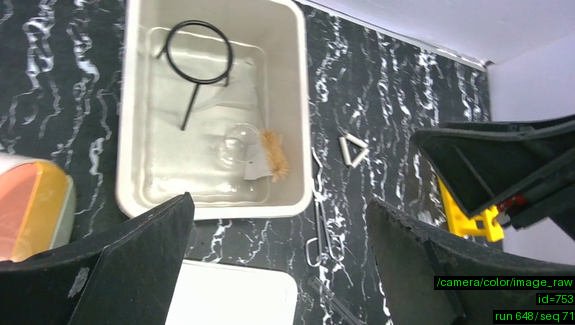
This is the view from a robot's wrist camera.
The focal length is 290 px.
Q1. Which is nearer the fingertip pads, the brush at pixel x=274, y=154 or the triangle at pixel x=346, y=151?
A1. The brush

